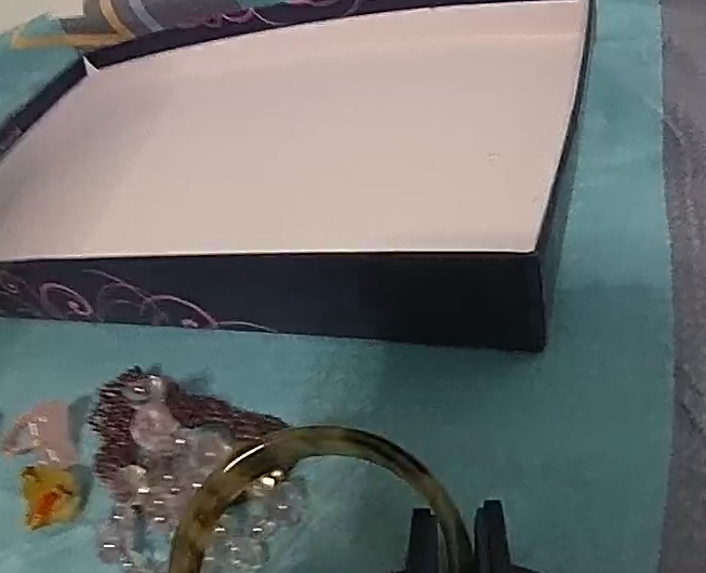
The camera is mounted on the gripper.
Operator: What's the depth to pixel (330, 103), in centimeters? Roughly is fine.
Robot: 28 cm.
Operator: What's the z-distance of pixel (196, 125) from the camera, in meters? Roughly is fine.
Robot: 0.30 m.
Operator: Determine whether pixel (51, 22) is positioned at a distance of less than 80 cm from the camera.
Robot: Yes.
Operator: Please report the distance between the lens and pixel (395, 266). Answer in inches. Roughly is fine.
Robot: 6 in.
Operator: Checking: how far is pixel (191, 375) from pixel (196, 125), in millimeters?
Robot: 155 mm.
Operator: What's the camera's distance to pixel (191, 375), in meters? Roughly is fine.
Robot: 0.18 m.
